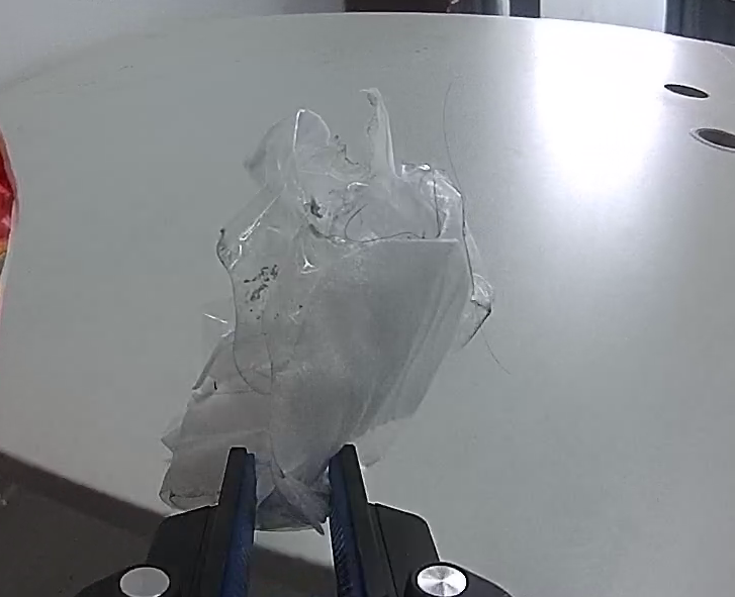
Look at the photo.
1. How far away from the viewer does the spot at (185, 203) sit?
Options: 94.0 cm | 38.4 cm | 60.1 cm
38.4 cm
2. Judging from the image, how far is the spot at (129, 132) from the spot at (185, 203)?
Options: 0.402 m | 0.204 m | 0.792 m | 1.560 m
0.204 m
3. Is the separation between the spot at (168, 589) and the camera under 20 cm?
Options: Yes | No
Yes
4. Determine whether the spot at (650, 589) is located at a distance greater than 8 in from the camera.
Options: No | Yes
No
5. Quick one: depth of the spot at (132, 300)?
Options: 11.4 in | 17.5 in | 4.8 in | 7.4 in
11.4 in
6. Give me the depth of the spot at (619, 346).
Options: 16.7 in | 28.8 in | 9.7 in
9.7 in
